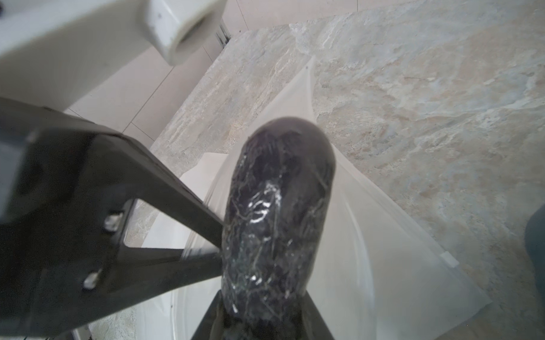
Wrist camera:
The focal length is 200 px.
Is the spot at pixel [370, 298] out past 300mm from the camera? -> Nope
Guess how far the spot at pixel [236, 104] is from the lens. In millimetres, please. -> It's 444mm away.
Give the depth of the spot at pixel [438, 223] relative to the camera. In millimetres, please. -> Depth: 204mm.
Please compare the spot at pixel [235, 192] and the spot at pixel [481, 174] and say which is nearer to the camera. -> The spot at pixel [235, 192] is closer to the camera.
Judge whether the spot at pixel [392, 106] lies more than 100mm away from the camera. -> Yep
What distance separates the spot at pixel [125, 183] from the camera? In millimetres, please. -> 72mm.
